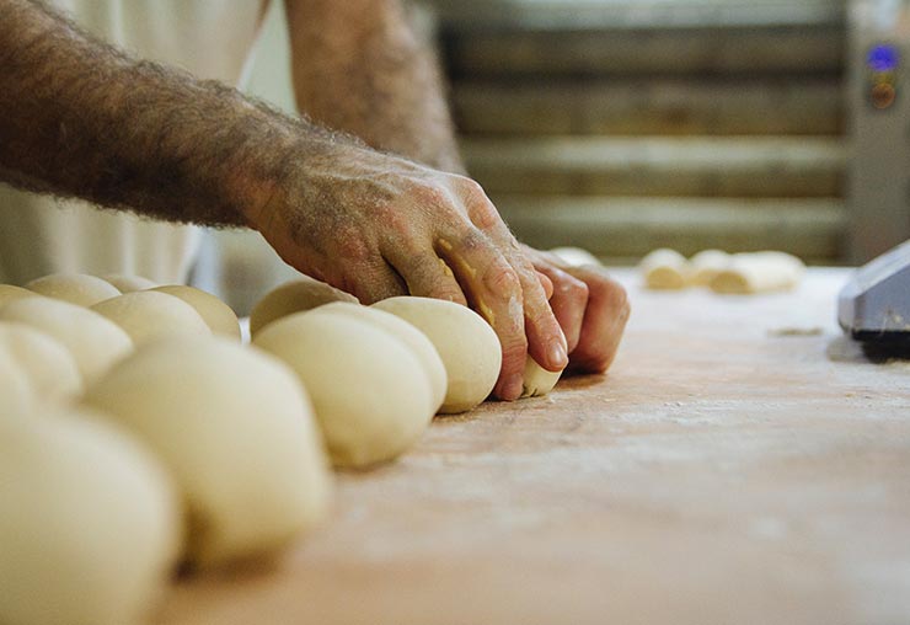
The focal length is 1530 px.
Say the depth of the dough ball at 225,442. 598 mm
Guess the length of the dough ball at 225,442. 95 mm
